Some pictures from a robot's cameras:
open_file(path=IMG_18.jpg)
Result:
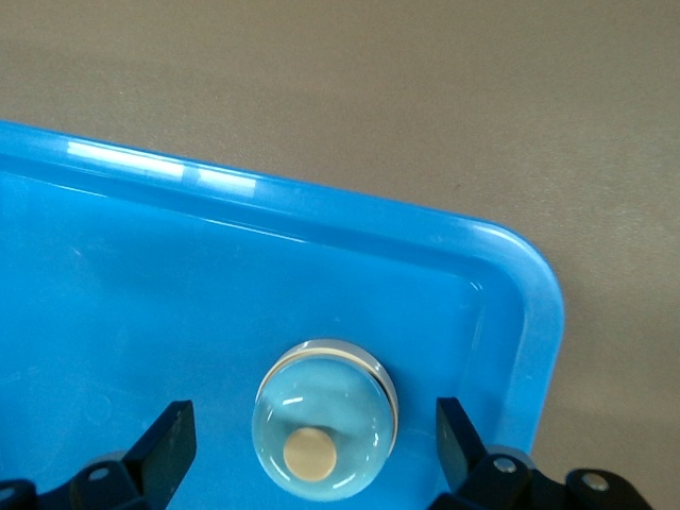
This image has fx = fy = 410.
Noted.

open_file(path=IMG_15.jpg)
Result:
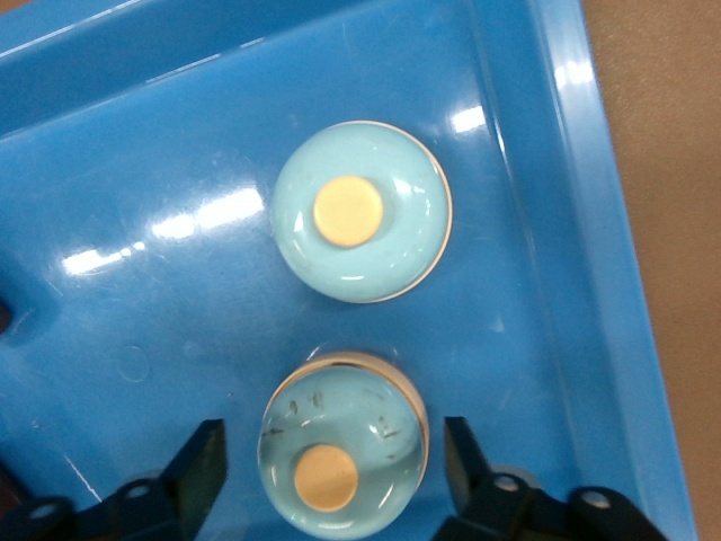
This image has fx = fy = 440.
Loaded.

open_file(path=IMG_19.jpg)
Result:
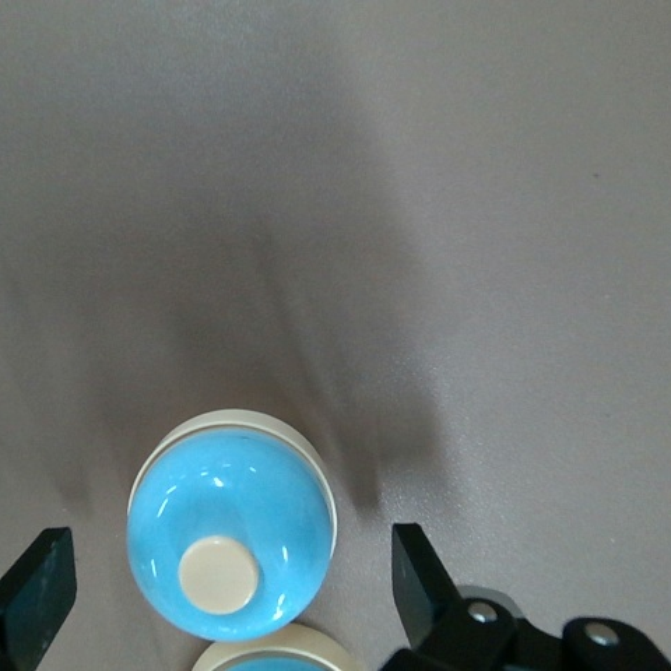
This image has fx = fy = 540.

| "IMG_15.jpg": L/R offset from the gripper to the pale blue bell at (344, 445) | right 5 mm |
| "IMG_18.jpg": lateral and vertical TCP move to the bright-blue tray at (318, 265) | right 0 mm / up 53 mm |
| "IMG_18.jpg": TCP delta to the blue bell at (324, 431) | right 4 mm / down 4 mm / back 13 mm |
